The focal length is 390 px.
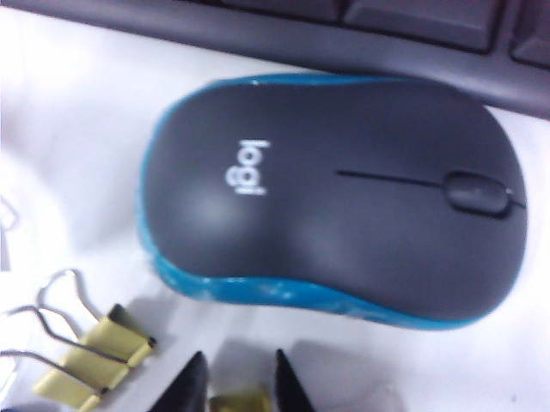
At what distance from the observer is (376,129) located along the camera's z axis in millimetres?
79

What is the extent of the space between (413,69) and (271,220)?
5.6 centimetres

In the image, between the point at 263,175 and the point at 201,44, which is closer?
the point at 263,175

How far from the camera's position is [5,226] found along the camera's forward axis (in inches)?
4.56

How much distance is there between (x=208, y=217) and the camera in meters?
0.079

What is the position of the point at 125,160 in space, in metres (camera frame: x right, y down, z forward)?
(-0.047, -0.013, 0.118)

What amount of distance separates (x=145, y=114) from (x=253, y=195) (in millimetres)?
63

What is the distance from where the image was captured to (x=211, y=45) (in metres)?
0.111

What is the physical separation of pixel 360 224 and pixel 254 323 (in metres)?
0.048

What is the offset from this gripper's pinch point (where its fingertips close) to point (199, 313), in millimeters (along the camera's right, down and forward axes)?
(-13, -7, 13)

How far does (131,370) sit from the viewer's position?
0.351ft

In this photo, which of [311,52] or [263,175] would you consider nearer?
[263,175]

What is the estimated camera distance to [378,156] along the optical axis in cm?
7.7

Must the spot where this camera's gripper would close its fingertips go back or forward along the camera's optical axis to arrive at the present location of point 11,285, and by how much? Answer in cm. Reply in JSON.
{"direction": "forward", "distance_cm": 1.8}

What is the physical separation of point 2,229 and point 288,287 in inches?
3.63

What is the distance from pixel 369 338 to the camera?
0.344ft

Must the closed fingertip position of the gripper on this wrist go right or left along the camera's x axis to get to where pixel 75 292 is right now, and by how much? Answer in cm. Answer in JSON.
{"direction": "left", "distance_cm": 5.0}

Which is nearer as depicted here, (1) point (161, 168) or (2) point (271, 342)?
(1) point (161, 168)

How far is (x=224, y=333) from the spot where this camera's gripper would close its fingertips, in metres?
0.013

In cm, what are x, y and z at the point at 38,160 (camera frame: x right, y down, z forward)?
(-7.4, -1.3, 12.0)

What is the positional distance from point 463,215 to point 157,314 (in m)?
0.083

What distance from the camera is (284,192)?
2.95 inches

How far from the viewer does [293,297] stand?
80mm

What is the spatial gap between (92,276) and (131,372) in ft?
0.095

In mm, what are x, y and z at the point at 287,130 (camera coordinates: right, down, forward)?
(1, -15, 77)
